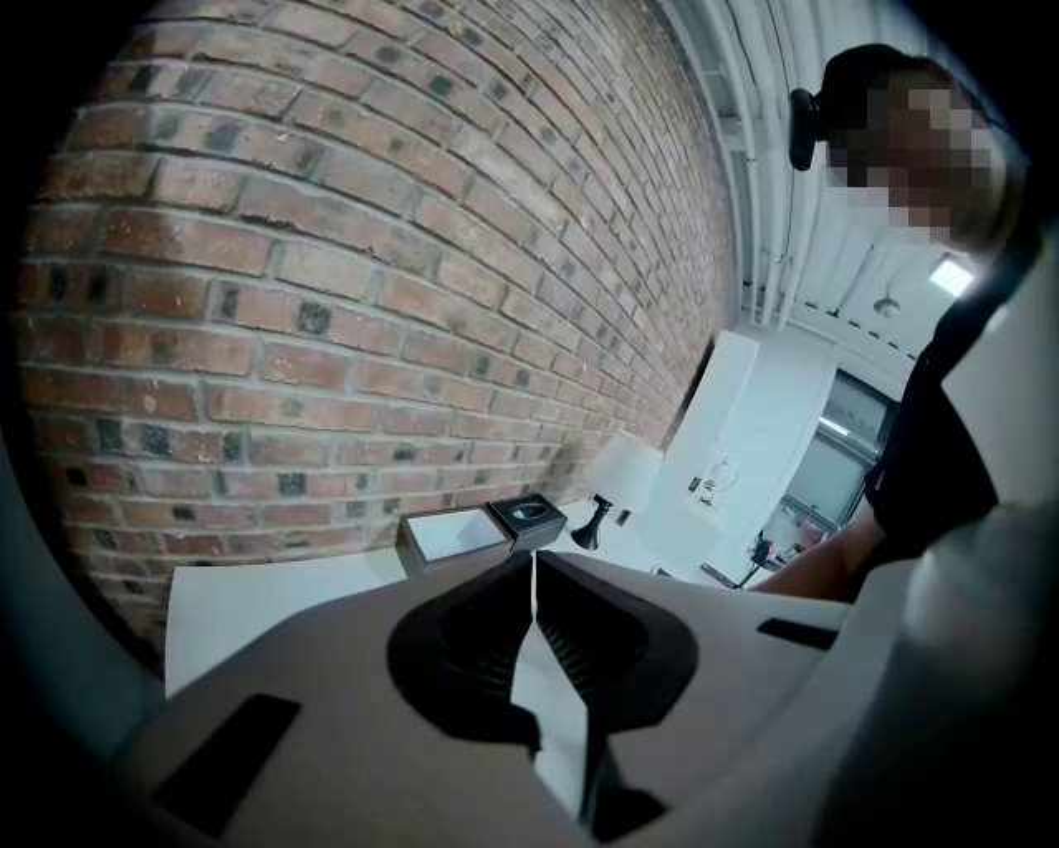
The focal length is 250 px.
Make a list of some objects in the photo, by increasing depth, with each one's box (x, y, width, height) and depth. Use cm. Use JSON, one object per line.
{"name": "open box", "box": [395, 507, 118, 69], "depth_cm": 41.1}
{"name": "black box", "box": [486, 494, 82, 58], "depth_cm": 59.3}
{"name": "white table lamp", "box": [571, 432, 91, 118], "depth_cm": 63.1}

